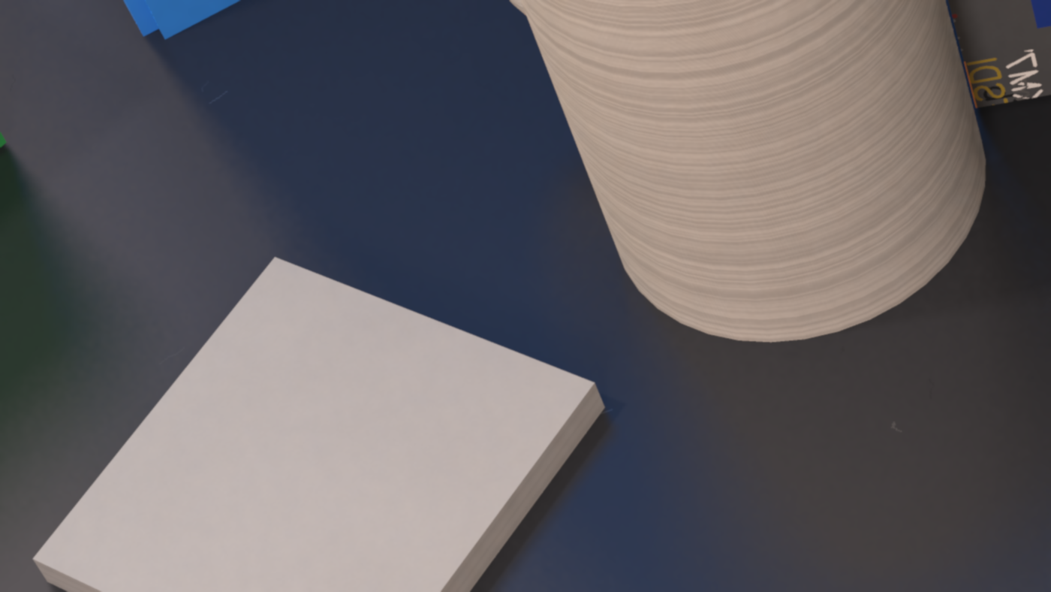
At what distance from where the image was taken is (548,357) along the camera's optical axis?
25.49 inches

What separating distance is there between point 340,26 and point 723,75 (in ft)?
0.492

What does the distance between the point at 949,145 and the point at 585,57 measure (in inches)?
2.86

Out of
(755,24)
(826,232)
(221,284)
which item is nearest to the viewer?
(755,24)

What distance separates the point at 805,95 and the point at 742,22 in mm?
22

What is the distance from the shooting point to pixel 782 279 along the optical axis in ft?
2.040

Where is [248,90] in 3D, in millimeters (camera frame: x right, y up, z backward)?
(-54, 40, -711)

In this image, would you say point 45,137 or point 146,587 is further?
point 45,137

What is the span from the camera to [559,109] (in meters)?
0.685

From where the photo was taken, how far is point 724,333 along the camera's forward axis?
25.13 inches

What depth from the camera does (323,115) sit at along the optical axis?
701 mm

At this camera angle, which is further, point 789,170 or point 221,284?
point 221,284

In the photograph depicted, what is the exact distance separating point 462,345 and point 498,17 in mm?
87

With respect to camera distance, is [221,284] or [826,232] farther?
[221,284]

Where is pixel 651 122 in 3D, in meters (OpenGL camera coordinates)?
(0.021, 0.028, -0.596)

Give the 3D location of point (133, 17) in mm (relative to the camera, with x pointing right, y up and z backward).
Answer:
(-79, 56, -730)

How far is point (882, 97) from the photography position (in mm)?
600

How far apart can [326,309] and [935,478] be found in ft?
0.394

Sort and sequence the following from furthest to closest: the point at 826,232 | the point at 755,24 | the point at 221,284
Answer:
the point at 221,284, the point at 826,232, the point at 755,24

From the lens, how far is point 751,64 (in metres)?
0.581

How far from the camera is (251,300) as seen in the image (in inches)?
26.19

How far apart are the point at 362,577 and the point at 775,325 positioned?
8.5 cm

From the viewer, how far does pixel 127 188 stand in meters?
0.703
